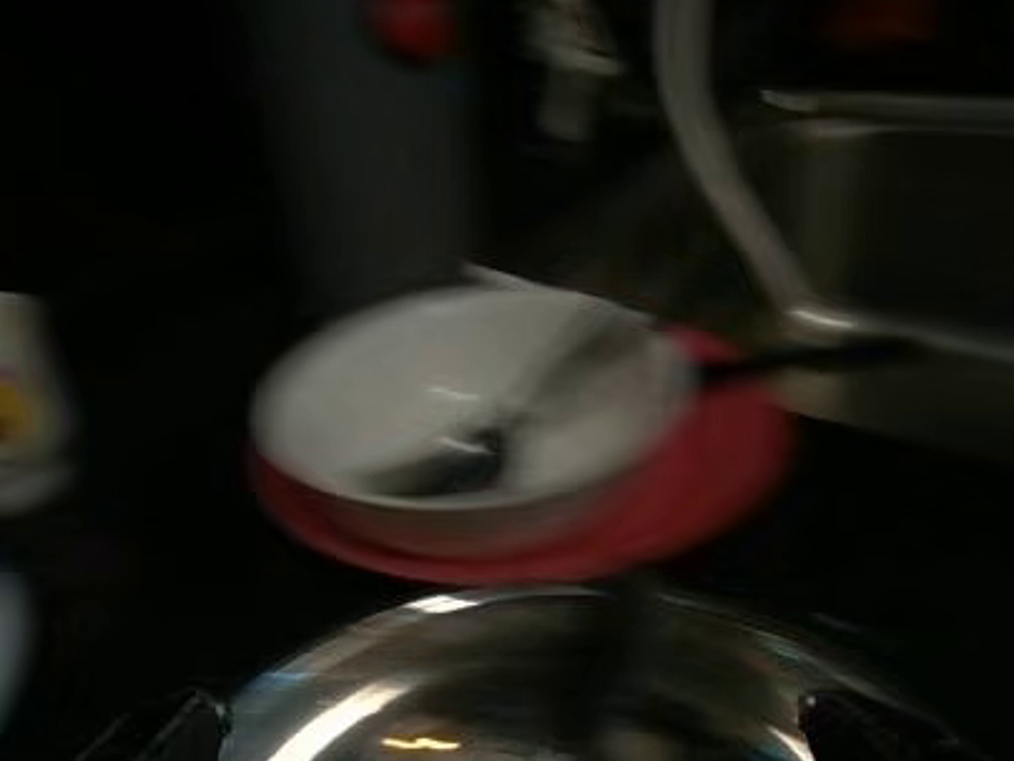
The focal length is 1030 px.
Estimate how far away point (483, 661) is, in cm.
25.2
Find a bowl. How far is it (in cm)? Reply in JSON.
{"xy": [420, 367], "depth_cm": 42.6}
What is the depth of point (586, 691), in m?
0.241
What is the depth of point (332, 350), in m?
0.412
